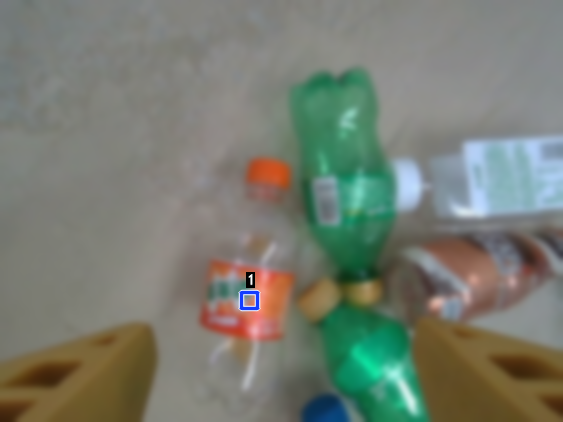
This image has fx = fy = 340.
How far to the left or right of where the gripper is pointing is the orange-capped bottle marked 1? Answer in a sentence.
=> Lining my fingers up with the orange-capped bottle marked 1 takes a sideways move of 18 millimetres left.
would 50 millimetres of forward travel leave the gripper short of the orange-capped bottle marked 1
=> Yes.
